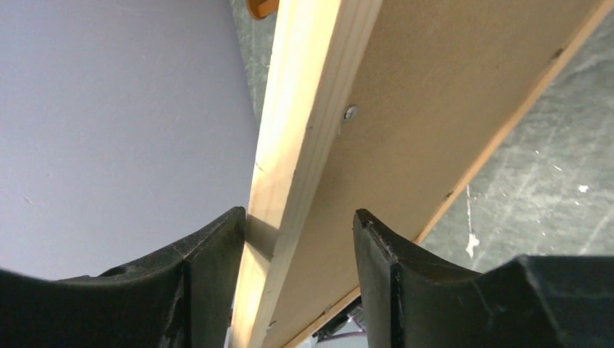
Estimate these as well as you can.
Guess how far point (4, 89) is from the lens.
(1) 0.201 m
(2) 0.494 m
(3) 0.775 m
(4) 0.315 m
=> (2) 0.494 m
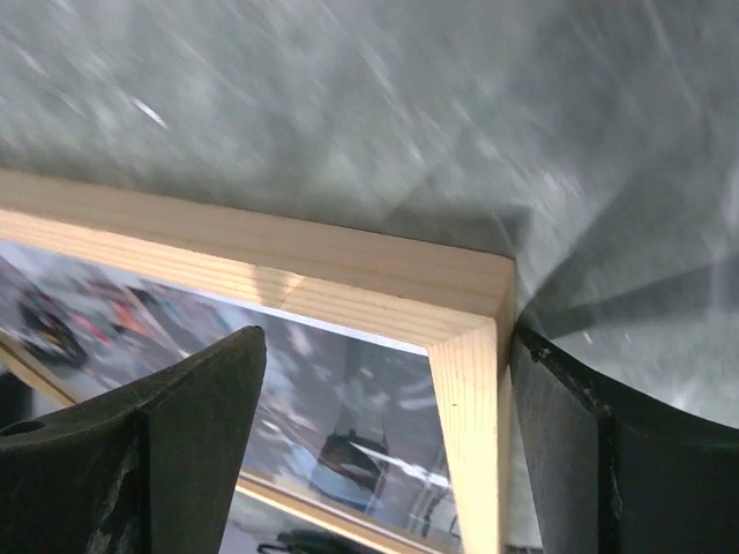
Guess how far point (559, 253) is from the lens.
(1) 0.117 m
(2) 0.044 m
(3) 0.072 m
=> (1) 0.117 m
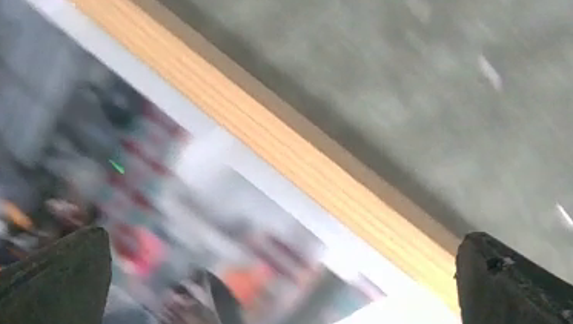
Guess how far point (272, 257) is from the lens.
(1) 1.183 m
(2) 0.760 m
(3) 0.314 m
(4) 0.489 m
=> (3) 0.314 m
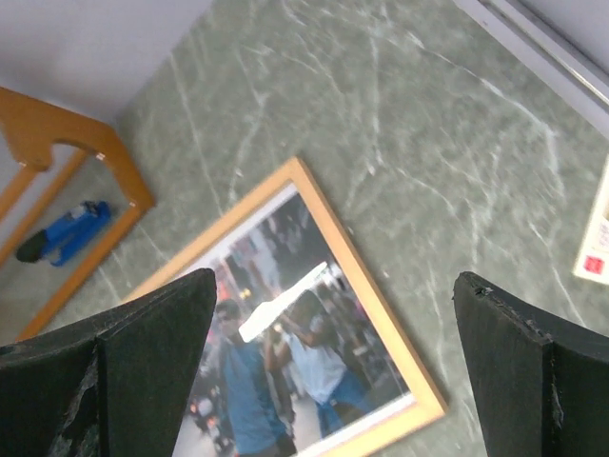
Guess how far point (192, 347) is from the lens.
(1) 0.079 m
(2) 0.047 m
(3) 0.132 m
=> (3) 0.132 m
